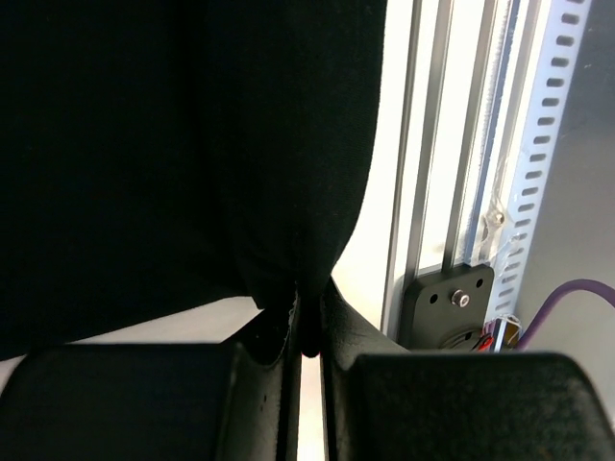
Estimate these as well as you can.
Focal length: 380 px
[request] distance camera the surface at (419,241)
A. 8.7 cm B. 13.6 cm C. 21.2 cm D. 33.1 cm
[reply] C
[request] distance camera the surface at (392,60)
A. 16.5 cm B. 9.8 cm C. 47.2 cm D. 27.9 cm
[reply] A
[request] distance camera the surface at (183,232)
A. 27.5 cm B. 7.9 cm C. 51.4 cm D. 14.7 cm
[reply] D
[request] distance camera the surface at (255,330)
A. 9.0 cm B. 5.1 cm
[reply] A
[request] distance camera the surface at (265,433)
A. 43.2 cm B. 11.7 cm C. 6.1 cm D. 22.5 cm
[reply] C
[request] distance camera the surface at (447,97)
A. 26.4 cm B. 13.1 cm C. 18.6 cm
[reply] C
